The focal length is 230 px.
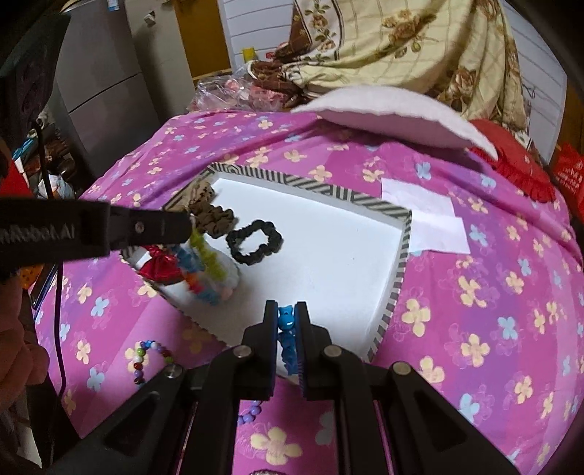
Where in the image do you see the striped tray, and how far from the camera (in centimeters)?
(399,265), 21.0 centimeters

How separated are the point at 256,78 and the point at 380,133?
0.61 meters

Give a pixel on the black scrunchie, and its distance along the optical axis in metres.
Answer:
(255, 242), 0.284 metres

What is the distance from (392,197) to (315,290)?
0.629 feet

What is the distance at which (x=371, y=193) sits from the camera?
32.1 centimetres

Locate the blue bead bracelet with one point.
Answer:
(286, 321)

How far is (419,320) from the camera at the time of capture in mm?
192

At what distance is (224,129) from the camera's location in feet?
1.83

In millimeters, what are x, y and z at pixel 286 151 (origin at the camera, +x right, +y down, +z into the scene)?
(9, -191, 405)

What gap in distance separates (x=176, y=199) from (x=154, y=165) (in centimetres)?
29.2

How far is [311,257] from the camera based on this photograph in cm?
26.0

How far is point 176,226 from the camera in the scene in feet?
0.37

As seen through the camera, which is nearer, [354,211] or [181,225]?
[181,225]

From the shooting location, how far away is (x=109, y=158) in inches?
37.59

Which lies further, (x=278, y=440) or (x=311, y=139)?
(x=311, y=139)

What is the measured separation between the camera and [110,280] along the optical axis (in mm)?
280

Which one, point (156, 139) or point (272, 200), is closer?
point (272, 200)

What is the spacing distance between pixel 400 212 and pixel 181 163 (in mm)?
482

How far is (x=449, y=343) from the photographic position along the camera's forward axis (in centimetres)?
17.0

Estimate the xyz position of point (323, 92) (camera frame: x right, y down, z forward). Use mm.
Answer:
(147, -559, 639)
